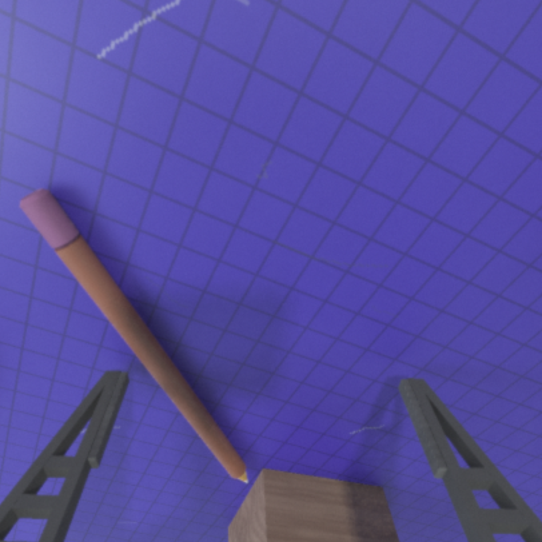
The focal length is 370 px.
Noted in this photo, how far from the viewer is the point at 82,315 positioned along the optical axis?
0.103m

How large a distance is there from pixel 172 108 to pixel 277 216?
33 mm

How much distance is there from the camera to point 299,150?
0.271ft

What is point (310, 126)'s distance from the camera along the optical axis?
0.080 metres

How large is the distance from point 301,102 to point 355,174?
20mm

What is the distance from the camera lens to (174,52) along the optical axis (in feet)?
0.233

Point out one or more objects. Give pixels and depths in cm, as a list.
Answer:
- pen [127,322]: 9.7 cm

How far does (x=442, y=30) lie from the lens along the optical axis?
7.3 cm

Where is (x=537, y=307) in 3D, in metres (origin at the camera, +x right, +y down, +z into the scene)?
(0.076, 0.011, 0.112)

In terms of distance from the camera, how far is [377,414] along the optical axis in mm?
135

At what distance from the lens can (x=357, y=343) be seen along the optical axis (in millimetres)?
115

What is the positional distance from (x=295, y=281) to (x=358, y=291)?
0.059 feet

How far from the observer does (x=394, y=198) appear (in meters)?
0.091

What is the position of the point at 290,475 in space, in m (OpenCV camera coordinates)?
(0.008, 0.084, 0.151)

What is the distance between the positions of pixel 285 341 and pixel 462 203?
59 millimetres
